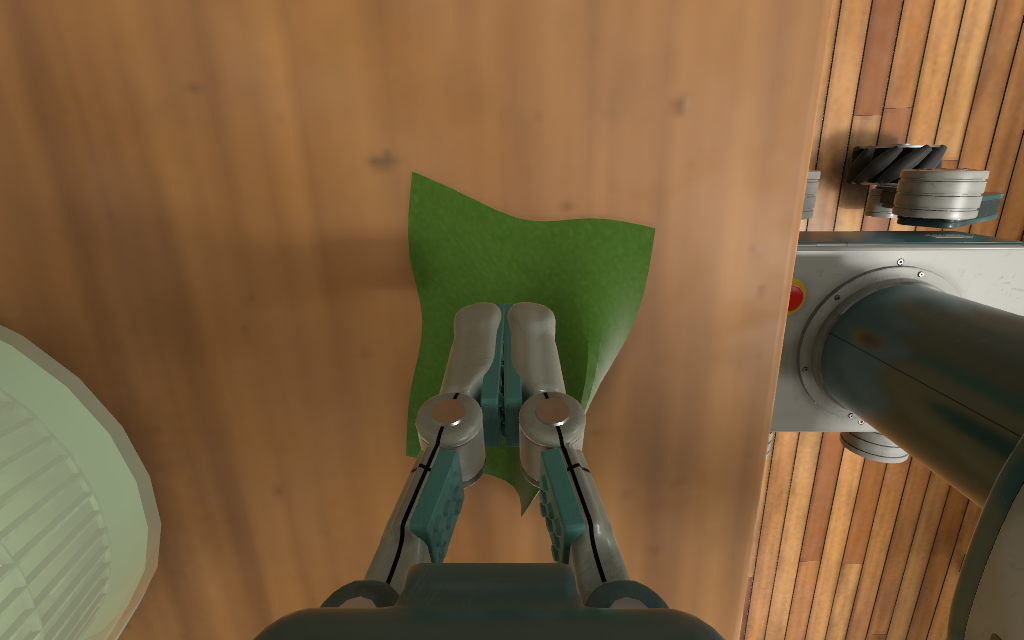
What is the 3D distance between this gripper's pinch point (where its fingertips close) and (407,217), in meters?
0.063

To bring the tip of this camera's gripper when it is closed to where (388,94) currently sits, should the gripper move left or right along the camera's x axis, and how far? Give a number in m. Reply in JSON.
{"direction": "left", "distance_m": 0.035}

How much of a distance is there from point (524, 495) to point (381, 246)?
9.8cm

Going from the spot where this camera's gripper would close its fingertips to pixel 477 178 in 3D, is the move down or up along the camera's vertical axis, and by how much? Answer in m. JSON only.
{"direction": "up", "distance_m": 0.052}

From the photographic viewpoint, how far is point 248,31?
0.459 feet

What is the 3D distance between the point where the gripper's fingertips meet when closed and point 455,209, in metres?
0.057

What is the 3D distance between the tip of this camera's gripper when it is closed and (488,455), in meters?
0.074

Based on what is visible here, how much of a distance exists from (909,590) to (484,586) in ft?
5.927

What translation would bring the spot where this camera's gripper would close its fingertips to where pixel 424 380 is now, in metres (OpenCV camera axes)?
(-0.029, 0.013, 0.052)

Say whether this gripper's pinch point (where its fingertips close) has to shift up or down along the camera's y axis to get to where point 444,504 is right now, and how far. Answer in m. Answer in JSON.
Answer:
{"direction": "down", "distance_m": 0.023}

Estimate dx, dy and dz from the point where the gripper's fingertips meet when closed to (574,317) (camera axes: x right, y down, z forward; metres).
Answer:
(0.022, -0.009, 0.035)

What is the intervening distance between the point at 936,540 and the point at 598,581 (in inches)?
67.33

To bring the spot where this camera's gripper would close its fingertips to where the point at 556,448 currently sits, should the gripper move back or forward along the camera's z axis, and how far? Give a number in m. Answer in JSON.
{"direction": "back", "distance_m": 0.032}

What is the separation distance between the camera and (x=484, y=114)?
0.480ft

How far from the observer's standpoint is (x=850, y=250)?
58.0 centimetres

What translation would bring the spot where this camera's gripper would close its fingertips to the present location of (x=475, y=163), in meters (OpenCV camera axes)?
(-0.010, -0.056, 0.031)

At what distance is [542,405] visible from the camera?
94 millimetres

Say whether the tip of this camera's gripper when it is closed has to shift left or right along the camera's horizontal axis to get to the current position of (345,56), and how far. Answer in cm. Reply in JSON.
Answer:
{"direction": "left", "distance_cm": 4.7}

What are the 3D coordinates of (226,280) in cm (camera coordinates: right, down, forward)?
(-9.5, -1.3, 16.3)

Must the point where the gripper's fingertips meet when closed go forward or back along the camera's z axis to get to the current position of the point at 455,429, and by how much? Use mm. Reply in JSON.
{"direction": "back", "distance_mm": 30}
